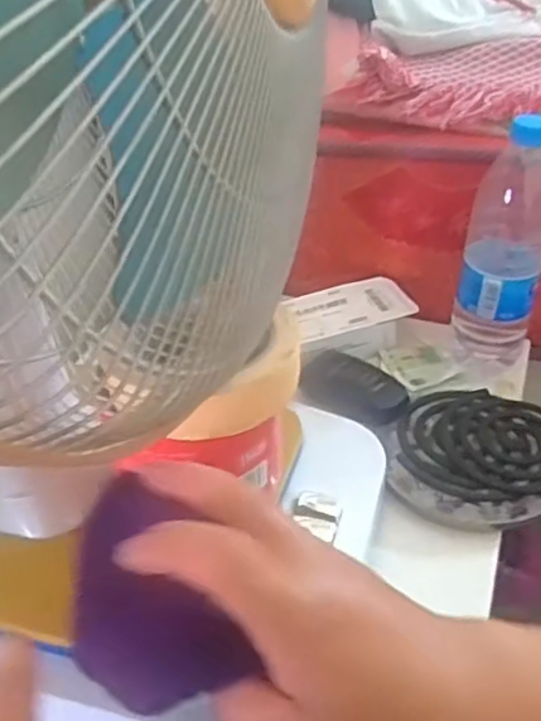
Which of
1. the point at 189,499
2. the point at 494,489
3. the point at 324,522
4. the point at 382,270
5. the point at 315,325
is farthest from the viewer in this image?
the point at 382,270

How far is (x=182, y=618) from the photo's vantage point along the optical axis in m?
0.278

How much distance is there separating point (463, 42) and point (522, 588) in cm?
69.4

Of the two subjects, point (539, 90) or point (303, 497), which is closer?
point (303, 497)

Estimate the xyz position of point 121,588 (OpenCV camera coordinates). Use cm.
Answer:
(-5.6, 8.5, 27.5)

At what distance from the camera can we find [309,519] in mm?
466

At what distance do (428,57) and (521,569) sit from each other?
66.8 cm

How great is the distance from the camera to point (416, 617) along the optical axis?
0.286 meters

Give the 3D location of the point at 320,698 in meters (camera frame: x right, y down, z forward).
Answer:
(0.018, 0.122, 0.266)

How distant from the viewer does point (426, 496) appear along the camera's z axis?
529 millimetres

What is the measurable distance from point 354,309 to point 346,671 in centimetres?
43.6

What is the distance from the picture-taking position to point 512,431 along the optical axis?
0.558m

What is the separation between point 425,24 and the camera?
71.4cm

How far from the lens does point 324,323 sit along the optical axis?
0.654 m

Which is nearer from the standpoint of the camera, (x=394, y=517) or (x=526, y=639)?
(x=526, y=639)

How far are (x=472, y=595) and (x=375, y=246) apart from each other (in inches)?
13.87

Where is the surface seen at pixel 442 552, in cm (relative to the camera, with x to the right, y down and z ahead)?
(11.9, 13.3, 50.7)

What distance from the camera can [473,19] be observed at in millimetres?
725

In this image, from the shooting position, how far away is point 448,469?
53.5 cm

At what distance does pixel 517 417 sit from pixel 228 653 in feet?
1.200

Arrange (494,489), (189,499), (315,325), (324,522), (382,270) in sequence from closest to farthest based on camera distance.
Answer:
(189,499) < (324,522) < (494,489) < (315,325) < (382,270)

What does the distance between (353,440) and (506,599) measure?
0.587 metres
